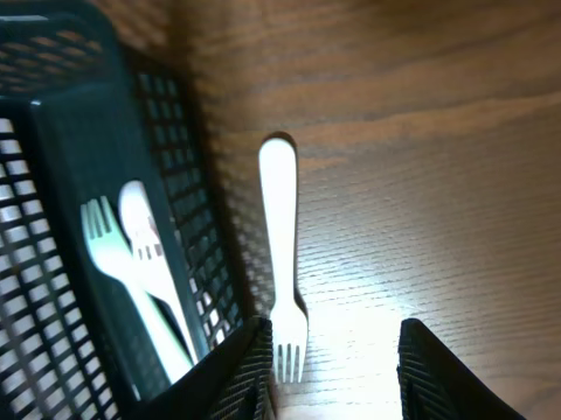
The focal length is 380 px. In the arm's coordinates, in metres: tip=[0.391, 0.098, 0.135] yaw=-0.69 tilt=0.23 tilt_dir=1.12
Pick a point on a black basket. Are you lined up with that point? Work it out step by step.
Black basket: at (64, 138)
Where the gripper would land: (347, 215)
Gap right in the picture ≈ -0.174 m
Gap up in the picture ≈ 0.048 m
Picture right, in the arm's axes = (cos(yaw), sin(yaw)) = (cos(-0.69), sin(-0.69)) = (0.771, -0.637)
Picture up, in the arm's axes = (-sin(yaw), cos(yaw)) = (0.637, 0.771)
Move = gap right · picture right + gap up · picture up = -0.174 · (0.771, -0.637) + 0.048 · (0.637, 0.771) = (-0.104, 0.148) m
New position = tip + move = (0.391, 0.098) + (-0.104, 0.148) = (0.287, 0.246) m
Distance to move = √((-0.104)² + 0.148²) = 0.181 m
Lined up (within 0.02 m)? 0.181 ≥ 0.02, so no
